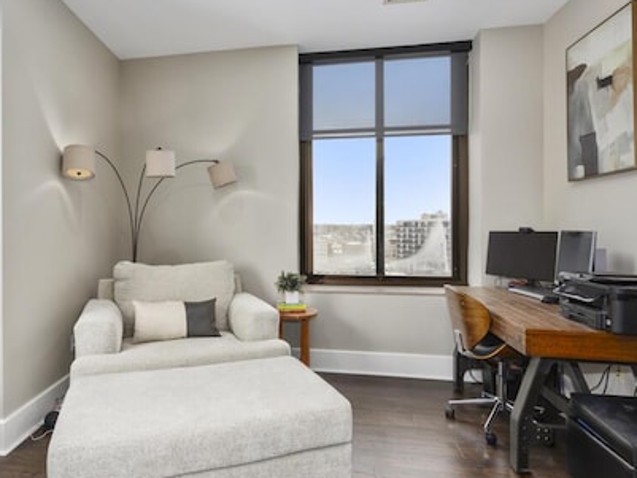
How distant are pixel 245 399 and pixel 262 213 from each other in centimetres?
193

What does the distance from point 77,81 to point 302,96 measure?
1.84 m

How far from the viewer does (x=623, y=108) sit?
260cm

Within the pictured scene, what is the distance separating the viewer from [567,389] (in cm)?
323

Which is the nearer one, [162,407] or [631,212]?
[162,407]

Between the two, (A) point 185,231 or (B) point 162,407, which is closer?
(B) point 162,407

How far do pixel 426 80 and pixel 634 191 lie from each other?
5.66ft

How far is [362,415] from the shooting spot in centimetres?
279

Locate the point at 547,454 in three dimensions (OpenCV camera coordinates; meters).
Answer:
(1.18, 1.15, 2.51)

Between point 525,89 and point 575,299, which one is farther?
point 525,89

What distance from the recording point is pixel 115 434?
1.41m

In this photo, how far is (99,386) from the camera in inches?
70.4

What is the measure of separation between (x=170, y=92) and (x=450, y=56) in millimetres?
2373

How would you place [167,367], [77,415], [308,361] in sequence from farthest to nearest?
[308,361]
[167,367]
[77,415]

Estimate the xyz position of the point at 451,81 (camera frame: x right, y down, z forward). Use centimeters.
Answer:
(105, -131, 365)

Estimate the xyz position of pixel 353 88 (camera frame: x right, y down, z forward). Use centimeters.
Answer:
(27, -131, 368)

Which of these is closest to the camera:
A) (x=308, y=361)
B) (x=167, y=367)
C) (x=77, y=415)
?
(x=77, y=415)

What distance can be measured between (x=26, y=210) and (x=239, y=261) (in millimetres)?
1692

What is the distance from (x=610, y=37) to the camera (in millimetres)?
2673

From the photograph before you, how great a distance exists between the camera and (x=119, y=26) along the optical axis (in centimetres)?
286

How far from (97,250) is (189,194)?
0.88 metres

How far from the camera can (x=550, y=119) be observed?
338 cm

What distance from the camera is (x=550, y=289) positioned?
9.86 feet
